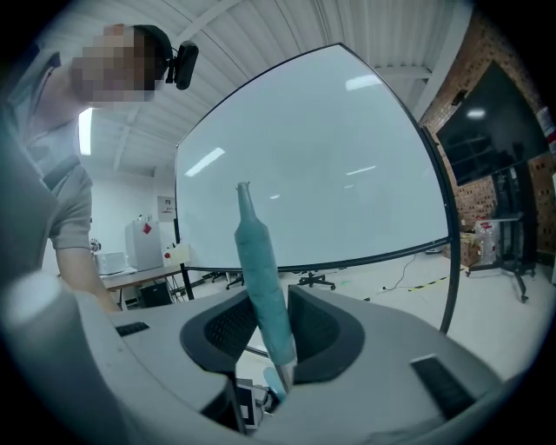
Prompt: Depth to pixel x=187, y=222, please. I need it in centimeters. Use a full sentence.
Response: In this image, the depth of pixel x=187, y=222 is roughly 63.1 centimeters.

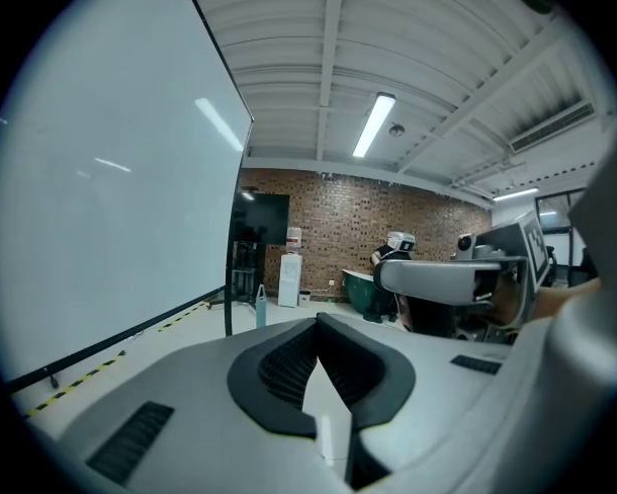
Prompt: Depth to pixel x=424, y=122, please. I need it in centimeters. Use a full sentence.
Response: In this image, the depth of pixel x=424, y=122 is roughly 135.6 centimeters.

